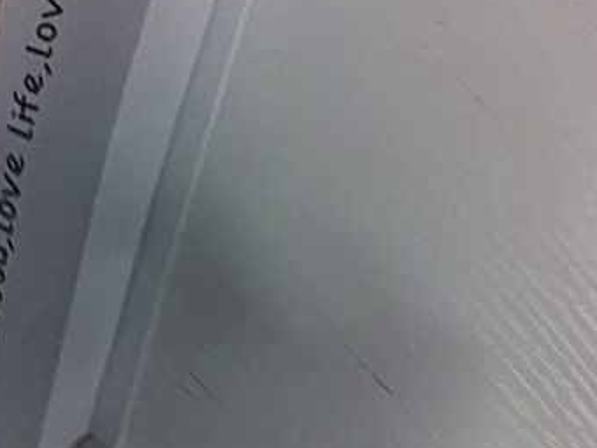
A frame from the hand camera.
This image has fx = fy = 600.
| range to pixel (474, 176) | 0.124m |
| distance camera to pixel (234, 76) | 0.133m |
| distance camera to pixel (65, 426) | 0.130m |
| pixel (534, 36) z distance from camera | 0.116m |
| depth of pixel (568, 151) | 0.118m |
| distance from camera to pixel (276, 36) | 0.129m |
